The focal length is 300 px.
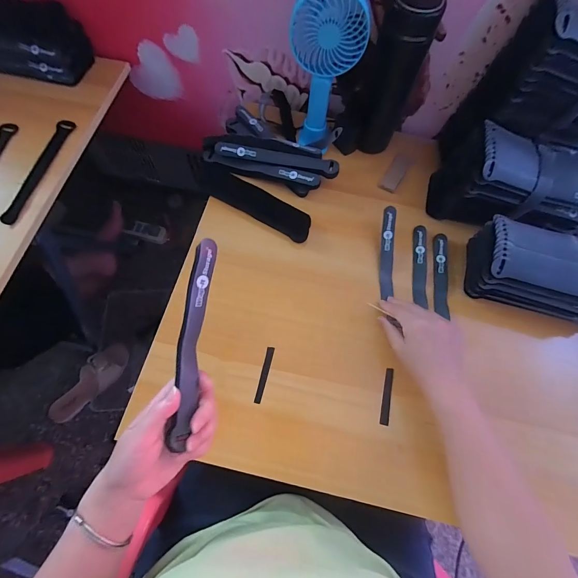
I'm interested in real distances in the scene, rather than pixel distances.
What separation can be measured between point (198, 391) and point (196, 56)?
23.75 inches

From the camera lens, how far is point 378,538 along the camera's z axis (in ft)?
1.420

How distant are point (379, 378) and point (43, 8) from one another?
0.794 meters

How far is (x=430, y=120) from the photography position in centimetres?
58.3

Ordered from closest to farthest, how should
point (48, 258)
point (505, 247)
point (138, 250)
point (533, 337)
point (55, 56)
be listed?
point (505, 247), point (533, 337), point (55, 56), point (48, 258), point (138, 250)

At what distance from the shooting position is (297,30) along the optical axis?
41.7cm

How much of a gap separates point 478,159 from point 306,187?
0.806ft

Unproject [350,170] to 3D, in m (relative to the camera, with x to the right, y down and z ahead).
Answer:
(0.110, -0.210, 0.539)

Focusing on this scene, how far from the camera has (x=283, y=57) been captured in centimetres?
53.6

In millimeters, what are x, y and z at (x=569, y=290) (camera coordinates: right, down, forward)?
(365, 2, 396)

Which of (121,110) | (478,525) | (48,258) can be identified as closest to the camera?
(478,525)

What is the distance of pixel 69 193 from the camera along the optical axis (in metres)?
0.909

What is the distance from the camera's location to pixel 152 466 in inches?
11.07

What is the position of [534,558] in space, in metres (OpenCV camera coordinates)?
(0.226, 0.249, 0.280)

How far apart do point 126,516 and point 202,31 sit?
0.708 meters

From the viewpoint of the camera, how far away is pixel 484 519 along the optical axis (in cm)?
31.1

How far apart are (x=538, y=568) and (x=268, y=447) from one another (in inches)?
11.56

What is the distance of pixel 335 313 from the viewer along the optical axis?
475 millimetres

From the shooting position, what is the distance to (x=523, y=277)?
38.9 centimetres

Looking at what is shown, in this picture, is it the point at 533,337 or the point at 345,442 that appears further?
the point at 533,337

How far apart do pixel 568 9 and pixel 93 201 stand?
1127mm

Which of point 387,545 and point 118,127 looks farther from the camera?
point 118,127

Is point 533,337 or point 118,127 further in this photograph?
point 118,127
